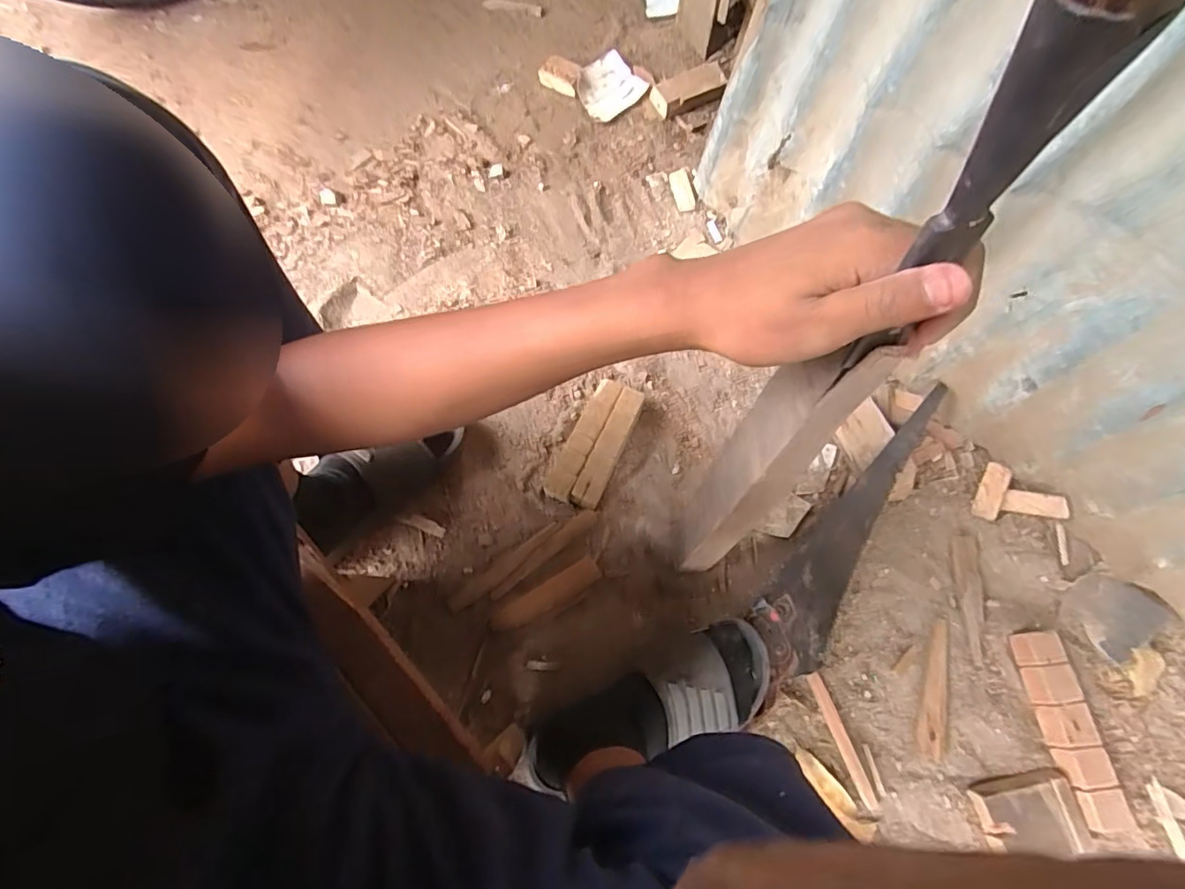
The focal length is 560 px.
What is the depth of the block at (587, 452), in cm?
68.5
